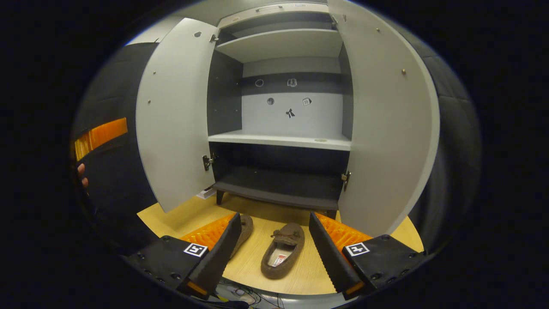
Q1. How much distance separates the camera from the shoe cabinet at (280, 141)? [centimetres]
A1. Depth: 36.9 centimetres.

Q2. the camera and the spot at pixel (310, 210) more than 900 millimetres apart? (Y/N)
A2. N

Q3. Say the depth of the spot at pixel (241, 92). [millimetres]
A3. Somewhere near 634 millimetres.

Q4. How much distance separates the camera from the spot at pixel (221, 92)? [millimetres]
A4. 478 millimetres from the camera.

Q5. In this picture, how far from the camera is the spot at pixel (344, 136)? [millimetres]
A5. 502 millimetres from the camera.

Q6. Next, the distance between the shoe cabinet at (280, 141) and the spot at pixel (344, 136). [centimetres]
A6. I get 30.4 centimetres.

